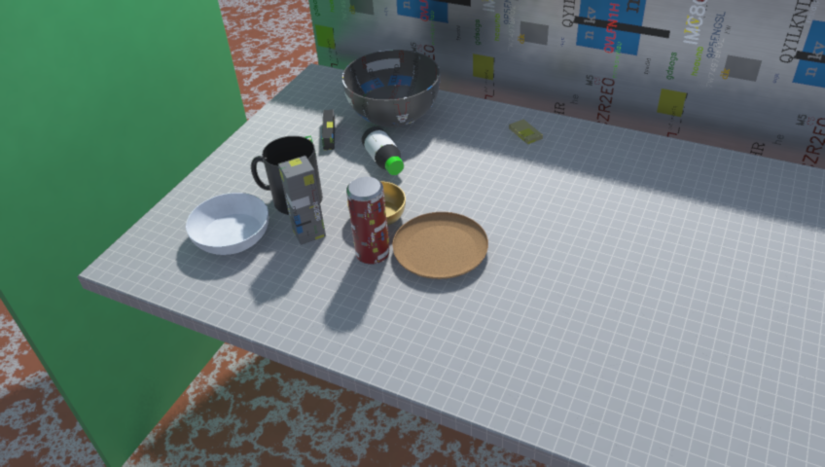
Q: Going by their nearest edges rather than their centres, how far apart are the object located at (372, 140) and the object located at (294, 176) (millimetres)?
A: 151
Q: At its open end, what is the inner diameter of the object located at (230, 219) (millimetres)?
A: 126
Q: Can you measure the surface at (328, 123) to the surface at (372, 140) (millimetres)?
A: 120
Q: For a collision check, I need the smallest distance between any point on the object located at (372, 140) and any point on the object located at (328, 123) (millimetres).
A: 53
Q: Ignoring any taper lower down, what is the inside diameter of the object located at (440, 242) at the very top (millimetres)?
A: 144
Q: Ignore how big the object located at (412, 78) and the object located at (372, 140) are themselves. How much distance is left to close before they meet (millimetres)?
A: 14
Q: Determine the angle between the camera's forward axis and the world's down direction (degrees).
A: 48
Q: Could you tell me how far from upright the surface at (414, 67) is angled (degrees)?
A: 13
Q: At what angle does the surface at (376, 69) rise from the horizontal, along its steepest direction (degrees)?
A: 75
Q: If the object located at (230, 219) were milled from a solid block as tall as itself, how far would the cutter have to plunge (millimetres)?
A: 32
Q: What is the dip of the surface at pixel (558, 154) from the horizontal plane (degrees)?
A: 0
